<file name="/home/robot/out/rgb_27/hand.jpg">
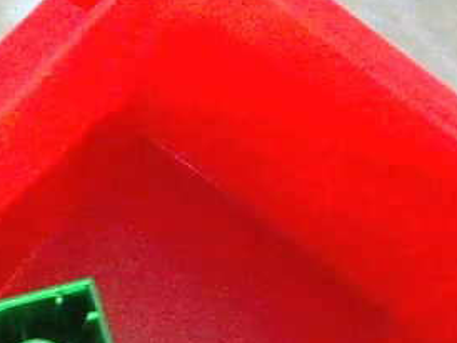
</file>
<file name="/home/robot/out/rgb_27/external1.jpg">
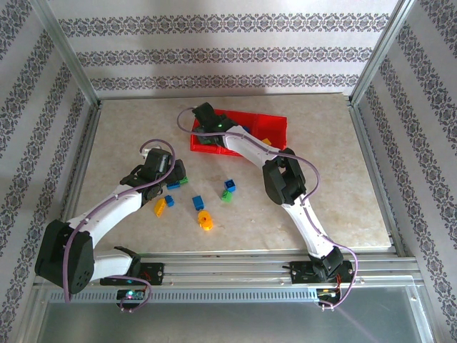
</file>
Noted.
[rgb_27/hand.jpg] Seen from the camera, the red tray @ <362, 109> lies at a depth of 14.5cm.
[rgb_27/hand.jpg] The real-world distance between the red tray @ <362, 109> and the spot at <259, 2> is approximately 3.1cm.
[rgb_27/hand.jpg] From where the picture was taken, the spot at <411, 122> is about 14.1cm away.
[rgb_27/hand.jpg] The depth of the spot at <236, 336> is 18.2cm.
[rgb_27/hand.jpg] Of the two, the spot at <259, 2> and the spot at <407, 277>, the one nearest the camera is the spot at <259, 2>.
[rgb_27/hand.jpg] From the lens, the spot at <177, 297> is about 18.3cm away.
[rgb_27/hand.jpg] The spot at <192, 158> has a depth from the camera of 19.6cm.
